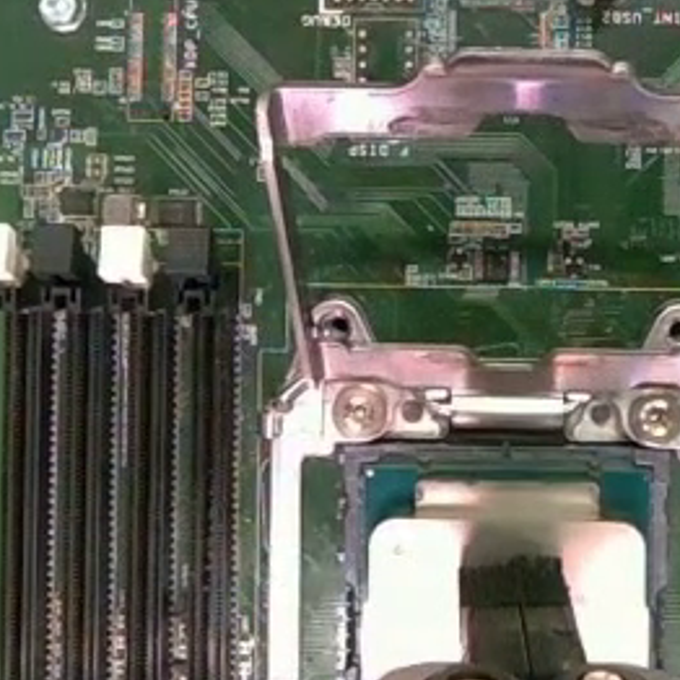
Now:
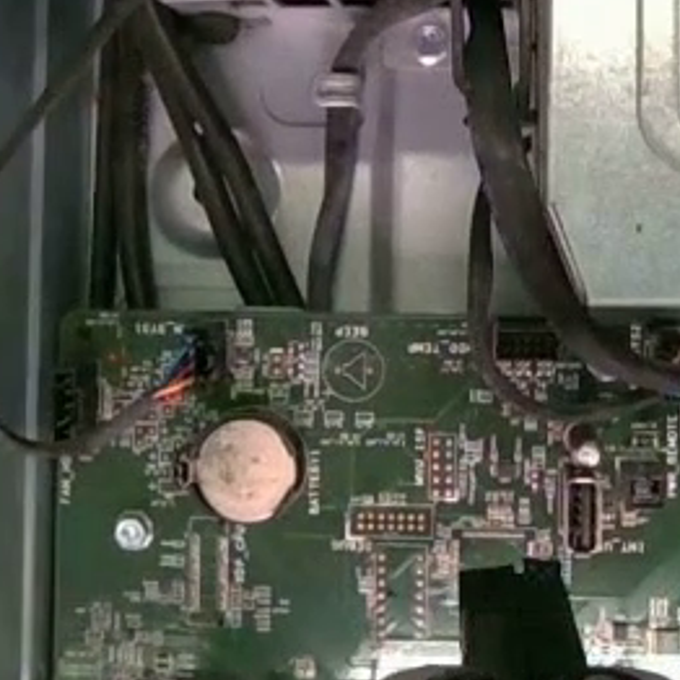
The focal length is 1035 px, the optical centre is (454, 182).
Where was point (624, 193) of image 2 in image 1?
out of view
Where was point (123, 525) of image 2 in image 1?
[50, 0]
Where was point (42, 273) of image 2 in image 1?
out of view
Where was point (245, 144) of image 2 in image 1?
out of view
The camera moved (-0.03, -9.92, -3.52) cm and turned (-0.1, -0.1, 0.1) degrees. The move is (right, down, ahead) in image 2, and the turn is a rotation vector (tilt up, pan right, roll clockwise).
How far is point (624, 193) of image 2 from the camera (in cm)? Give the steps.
In image 1: out of view, so can't triangulate
Depth ≈ 12.5 cm
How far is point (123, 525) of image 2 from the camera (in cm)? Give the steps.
In image 1: (50, 0)
Lens distortion: small
With the camera's turn undone = (50, 0) rotated by (0.1, 0.1, -0.1) degrees = (52, -1)
Disparity in y = -1 - 525 = -526 px
Pixels from centre = -1 - 182 = -183 px
Depth = (focal length · move down - pixels from centre · move ahead) / disparity = (1035 · (-9.92) - (-183) · (-3.52)) / (-526) = (-10267.2 - 644.16) / (-526) = -10911.36 / (-526) = 20.7 cm
